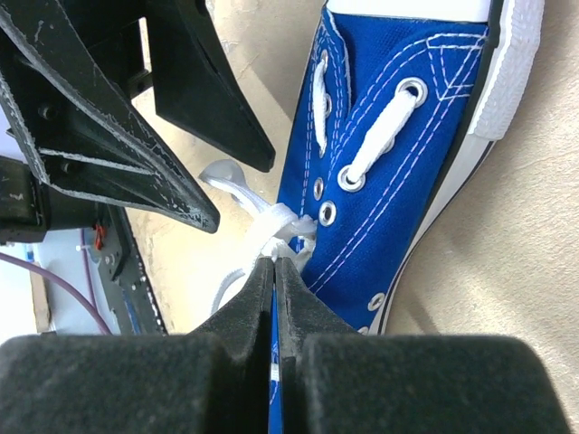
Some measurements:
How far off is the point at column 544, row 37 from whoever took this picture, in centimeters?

Approximately 13.5 cm

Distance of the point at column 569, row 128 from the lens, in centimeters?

Approximately 13.1 cm

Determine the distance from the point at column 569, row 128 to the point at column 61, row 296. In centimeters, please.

Approximately 82.0 cm

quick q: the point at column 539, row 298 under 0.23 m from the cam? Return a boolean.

True

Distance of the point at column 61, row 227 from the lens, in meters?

Approximately 0.457 m

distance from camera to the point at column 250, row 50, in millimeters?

Approximately 256 mm

